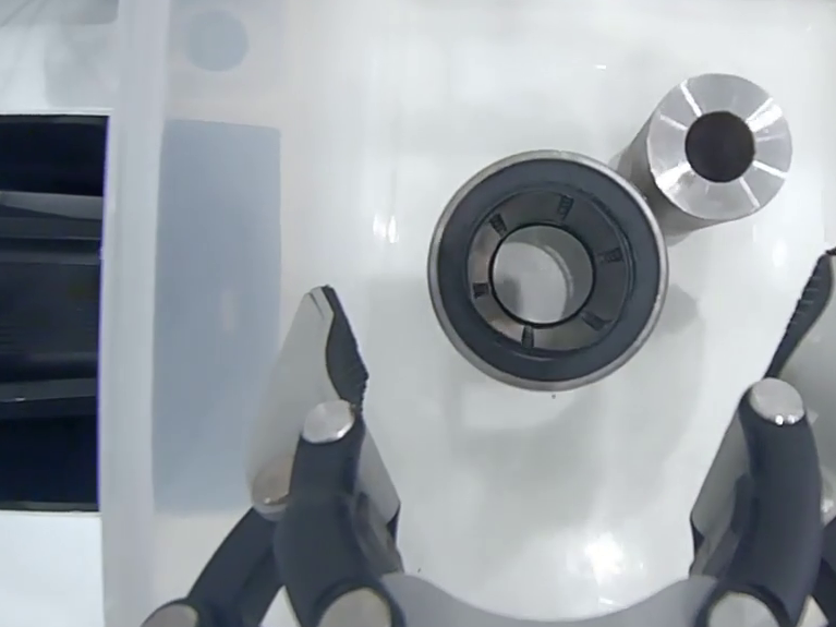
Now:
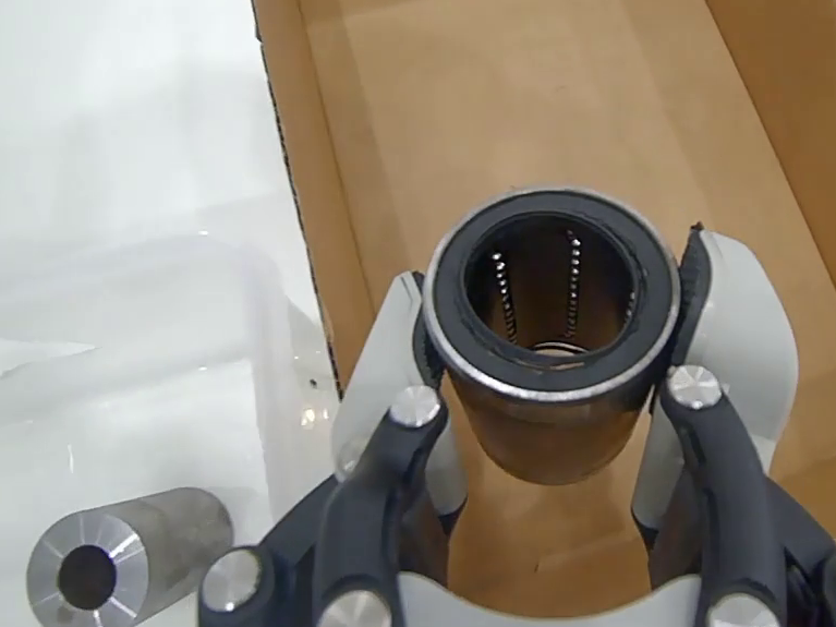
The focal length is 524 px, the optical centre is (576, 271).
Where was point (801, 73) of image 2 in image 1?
out of view
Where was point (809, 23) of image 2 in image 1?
out of view
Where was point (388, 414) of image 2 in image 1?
on the gripper
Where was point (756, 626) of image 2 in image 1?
on the gripper
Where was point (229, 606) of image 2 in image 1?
on the gripper
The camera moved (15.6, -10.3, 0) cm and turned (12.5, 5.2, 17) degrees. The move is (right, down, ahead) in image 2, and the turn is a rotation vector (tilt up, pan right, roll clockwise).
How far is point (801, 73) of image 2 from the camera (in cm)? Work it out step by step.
Match in image 1: out of view, so can't triangulate
Estimated depth ≈ 22.5 cm
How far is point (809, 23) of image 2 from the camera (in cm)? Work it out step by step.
Match in image 1: out of view, so can't triangulate
Estimated depth ≈ 21.3 cm
